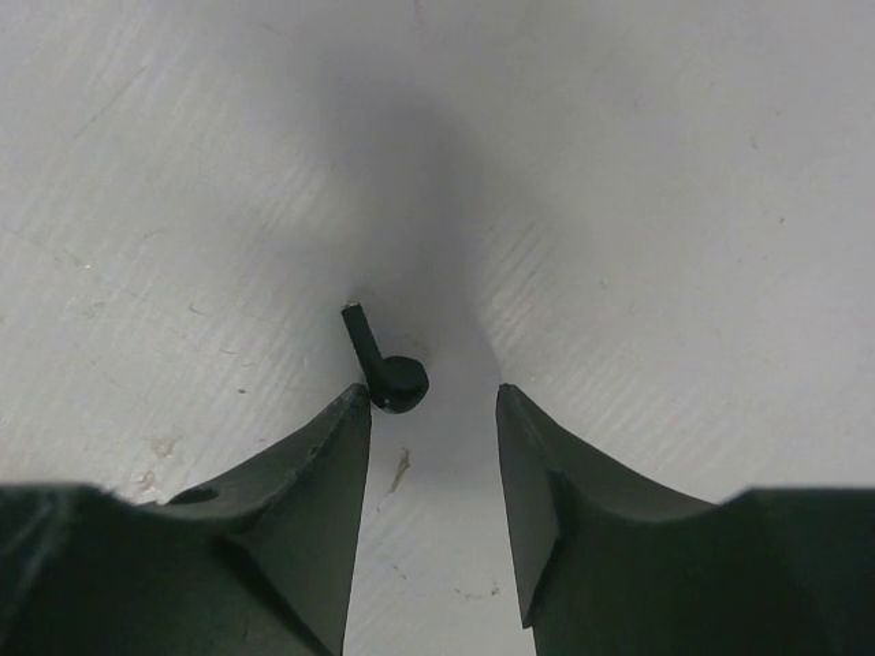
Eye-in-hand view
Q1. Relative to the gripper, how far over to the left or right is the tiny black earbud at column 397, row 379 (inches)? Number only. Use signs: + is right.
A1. -0.4

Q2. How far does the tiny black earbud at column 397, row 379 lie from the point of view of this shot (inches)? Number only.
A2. 5.8

